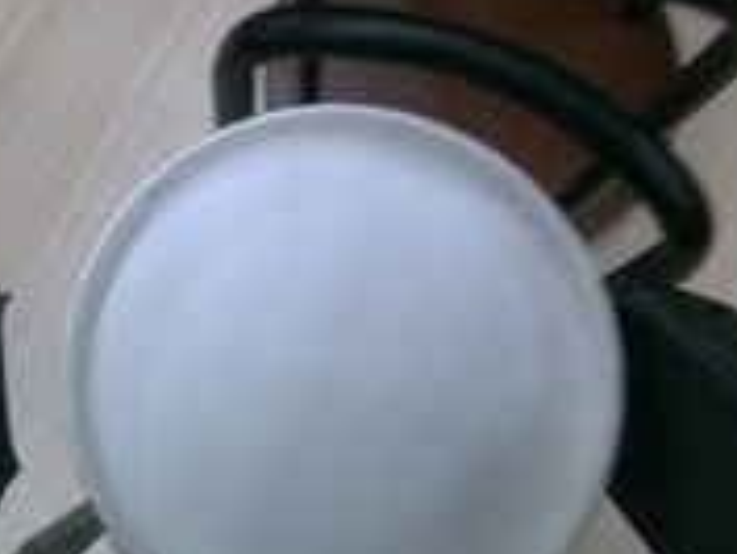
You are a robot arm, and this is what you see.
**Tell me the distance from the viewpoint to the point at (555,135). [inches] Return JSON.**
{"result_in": 9.4}

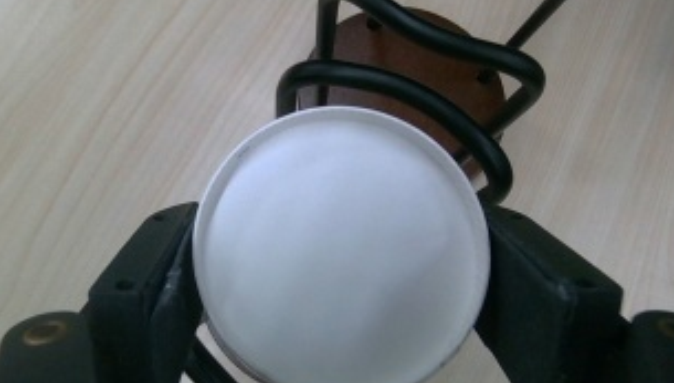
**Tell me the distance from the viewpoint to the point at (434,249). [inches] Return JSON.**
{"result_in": 3.4}

